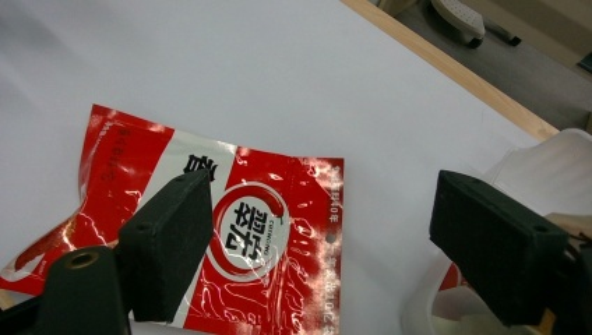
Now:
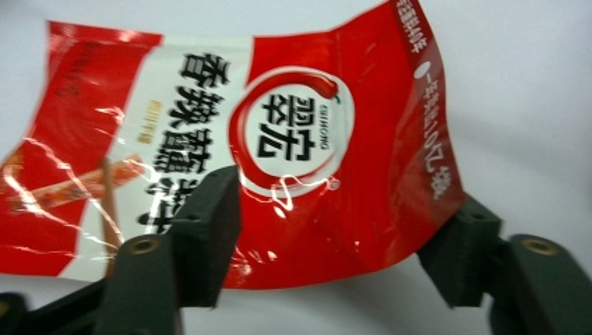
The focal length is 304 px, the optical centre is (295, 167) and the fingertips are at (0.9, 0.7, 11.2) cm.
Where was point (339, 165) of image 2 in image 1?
[272, 269]
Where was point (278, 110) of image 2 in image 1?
[243, 216]
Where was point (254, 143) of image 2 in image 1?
[225, 236]
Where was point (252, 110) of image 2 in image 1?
[227, 211]
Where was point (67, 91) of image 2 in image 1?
[106, 174]
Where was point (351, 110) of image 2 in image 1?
[287, 231]
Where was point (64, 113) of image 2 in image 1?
[103, 192]
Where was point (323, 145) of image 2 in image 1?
[265, 251]
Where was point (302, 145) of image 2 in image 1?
[253, 247]
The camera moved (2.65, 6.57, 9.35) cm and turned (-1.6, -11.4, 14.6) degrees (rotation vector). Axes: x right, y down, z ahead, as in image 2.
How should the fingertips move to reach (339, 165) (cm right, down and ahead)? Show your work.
Same point in image 1: (272, 269)
Lens distortion: small
With the camera's turn undone = (272, 269) rotated by (1.6, 11.4, -14.6) degrees = (358, 256)
Shift in y = 256 − 165 = 91 px
Pixels from centre = 256 − 167 = 89 px
Depth = (focal length × move down − pixels from centre × move ahead) ÷ shift = (304 × 6.57 − 89 × 9.35) ÷ 91 = (1997.28 − 832.15) ÷ 91 = 1165.13 ÷ 91 = 12.8 cm
Right of the camera = (x − centre x) × depth ÷ focal length = (339 − 295) × 12.8 ÷ 304 = 1.9 cm
Down from the camera = (y − centre y) × depth ÷ focal length = (165 − 167) × 12.8 ÷ 304 = -0.1 cm
From the fingertips = (right, down, depth) − fingertips = (1.9, -0.1, 12.8) − (0.9, 0.7, 11.2) = (1.0, -0.8, 1.6) cm
Would the fingertips close on that exact spot? no
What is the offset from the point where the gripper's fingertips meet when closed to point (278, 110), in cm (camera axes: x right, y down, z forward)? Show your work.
Same point in image 1: (243, 216)
Lens distortion: small
With the camera's turn undone = (243, 216) rotated by (1.6, 11.4, -14.6) degrees = (316, 211)
Shift in y = 211 − 110 = 101 px
Pixels from centre = 211 − 167 = 44 px
Depth = (focal length × move down − pixels from centre × move ahead) ÷ shift = (304 × 6.57 − 44 × 9.35) ÷ 101 = (1997.28 − 411.4) ÷ 101 = 1585.88 ÷ 101 = 15.7 cm
Right of the camera = (x − centre x) × depth ÷ focal length = (278 − 295) × 15.7 ÷ 304 = -0.9 cm
Down from the camera = (y − centre y) × depth ÷ focal length = (110 − 167) × 15.7 ÷ 304 = -2.9 cm
From the fingertips = (right, down, depth) − fingertips = (-0.9, -2.9, 15.7) − (0.9, 0.7, 11.2) = (-1.8, -3.6, 4.5) cm
Would the fingertips close on that exact spot? no
